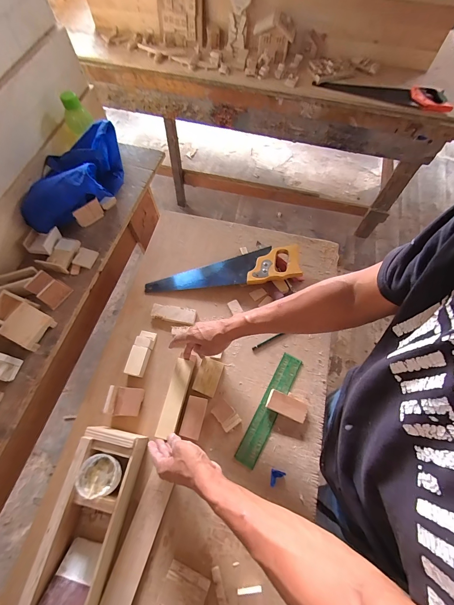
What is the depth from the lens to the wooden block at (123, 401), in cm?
59.4
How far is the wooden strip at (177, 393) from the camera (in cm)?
59.3
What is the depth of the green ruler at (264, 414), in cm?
61.2
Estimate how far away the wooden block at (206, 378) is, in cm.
63.1
